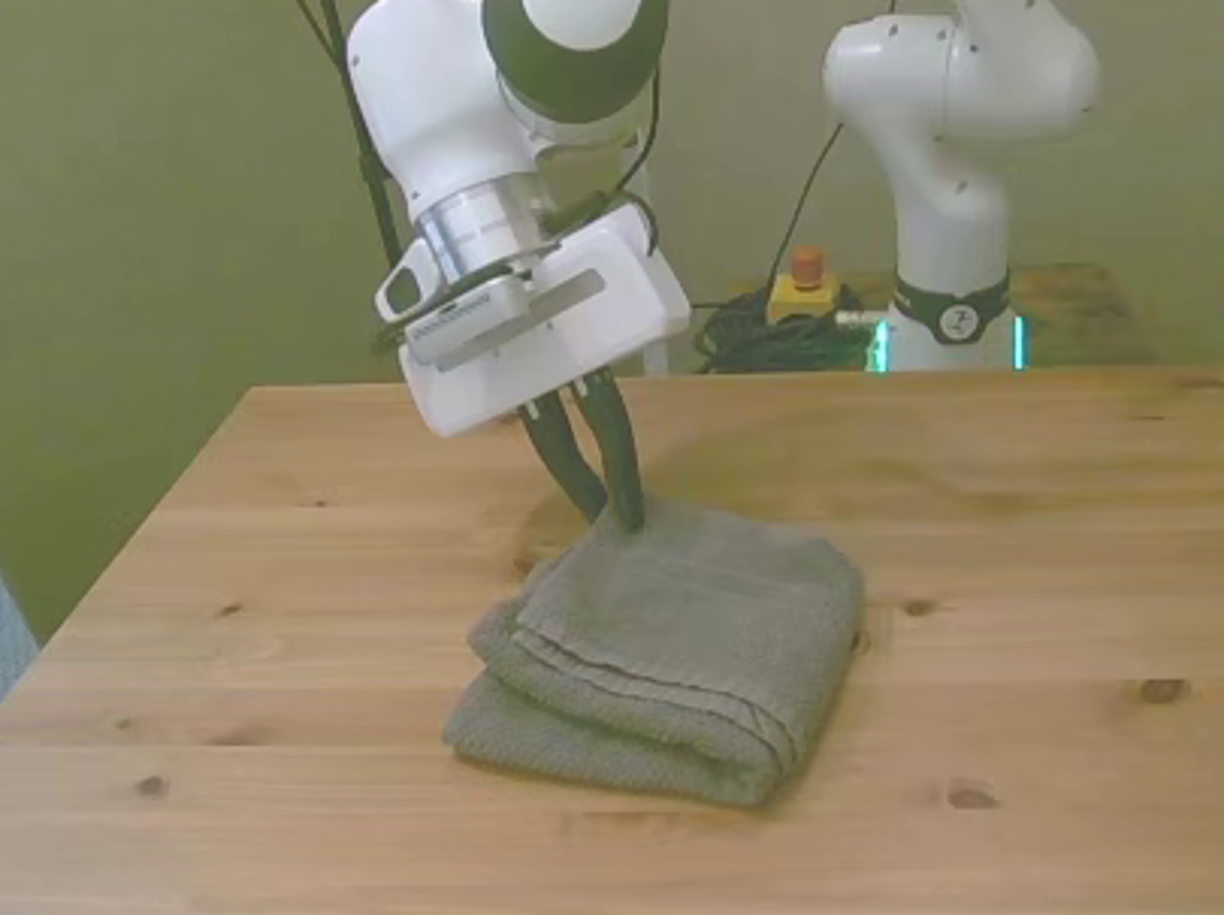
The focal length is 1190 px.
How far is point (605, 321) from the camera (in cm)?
70.6
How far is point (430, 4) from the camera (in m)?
0.701
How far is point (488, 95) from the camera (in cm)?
71.1
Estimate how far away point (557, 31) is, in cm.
62.4
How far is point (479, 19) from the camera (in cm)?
72.3
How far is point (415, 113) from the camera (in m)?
0.693
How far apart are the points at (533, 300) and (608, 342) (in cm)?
5.8
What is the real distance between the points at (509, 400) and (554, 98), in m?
0.196
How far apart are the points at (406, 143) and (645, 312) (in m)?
0.172
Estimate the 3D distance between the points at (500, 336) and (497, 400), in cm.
4.1
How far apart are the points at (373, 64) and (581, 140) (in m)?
0.125
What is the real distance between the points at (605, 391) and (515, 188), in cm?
13.1
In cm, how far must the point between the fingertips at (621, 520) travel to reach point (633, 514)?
2.1
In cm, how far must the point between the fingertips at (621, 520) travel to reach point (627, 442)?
5.3
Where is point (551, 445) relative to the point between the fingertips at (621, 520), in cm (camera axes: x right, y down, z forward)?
-4.3, -4.8, -0.8
